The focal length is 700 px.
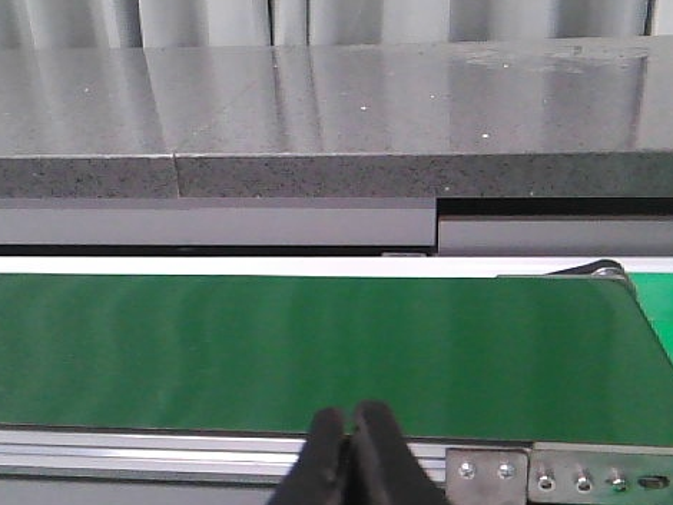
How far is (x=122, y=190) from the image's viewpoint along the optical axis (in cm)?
61.7

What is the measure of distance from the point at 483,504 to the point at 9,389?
232mm

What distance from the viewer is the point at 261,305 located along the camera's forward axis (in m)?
0.41

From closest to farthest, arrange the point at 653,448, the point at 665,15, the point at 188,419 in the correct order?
the point at 653,448 < the point at 188,419 < the point at 665,15

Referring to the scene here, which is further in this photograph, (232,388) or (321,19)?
(321,19)

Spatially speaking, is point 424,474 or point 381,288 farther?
point 381,288

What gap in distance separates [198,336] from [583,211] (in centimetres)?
37.8

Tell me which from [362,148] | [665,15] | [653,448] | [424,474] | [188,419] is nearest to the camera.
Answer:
[424,474]

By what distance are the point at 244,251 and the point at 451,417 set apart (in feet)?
1.23

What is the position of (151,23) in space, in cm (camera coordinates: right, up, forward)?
(-30.6, 37.9, 118.7)

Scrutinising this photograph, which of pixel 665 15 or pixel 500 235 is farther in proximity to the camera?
pixel 665 15

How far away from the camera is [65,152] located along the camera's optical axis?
62.2 cm

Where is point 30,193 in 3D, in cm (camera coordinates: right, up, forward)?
(-26.7, 5.1, 62.5)

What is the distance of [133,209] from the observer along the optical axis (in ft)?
2.10

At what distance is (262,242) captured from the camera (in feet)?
2.11

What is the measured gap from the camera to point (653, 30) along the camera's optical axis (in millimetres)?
1144

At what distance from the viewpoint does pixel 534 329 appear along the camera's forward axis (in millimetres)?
368

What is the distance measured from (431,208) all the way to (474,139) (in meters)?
0.07

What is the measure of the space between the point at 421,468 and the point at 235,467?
237 mm

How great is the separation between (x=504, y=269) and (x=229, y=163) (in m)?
0.25

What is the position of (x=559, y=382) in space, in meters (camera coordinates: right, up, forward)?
(0.104, -0.061, 0.323)

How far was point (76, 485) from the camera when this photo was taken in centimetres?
39.9

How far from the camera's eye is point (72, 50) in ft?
3.87
